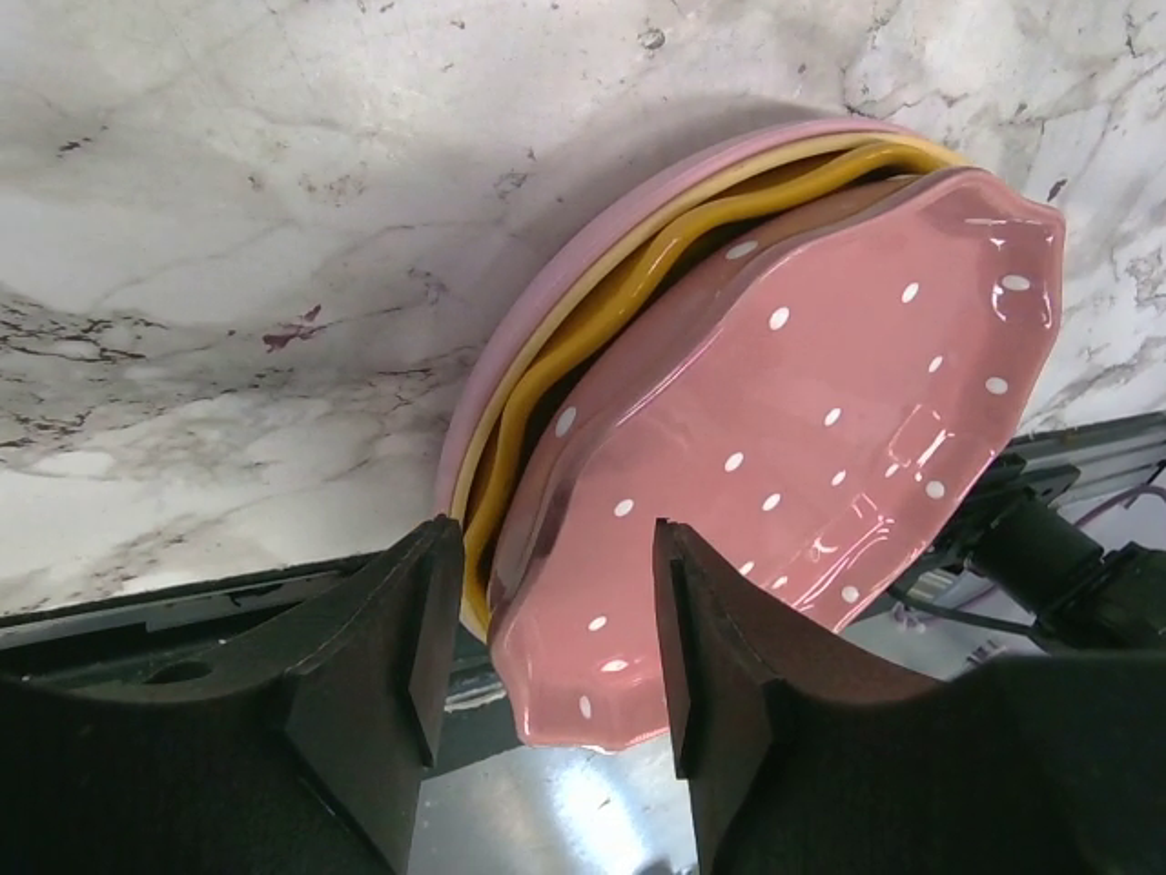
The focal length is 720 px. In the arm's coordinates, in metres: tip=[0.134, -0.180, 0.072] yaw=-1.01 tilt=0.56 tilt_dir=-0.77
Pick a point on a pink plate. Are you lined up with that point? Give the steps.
Pink plate: at (811, 400)
Spot straight below the gripper: (537, 511)
Offset right in the image ~ 0.085 m
Offset up in the image ~ -0.009 m (as if seen from straight overhead; perspective puts the point's pixel above the landing spot)
Image right, in the arm's axes = (cos(yaw), sin(yaw)) = (cos(-1.01), sin(-1.01)) = (0.532, -0.847)
Image up, in the arm's axes = (-sin(yaw), cos(yaw)) = (0.847, 0.532)
Move = offset right * image right + offset up * image up = 0.085 * (0.532, -0.847) + (-0.009) * (0.847, 0.532) = (0.038, -0.077) m
Goal = tip + move = (0.134, -0.180) + (0.038, -0.077) = (0.172, -0.257) m
Length of the move = sqrt(0.038**2 + (-0.077)**2) = 0.086 m
Lined up (within 0.02 m)? 0.086 >= 0.02, so no
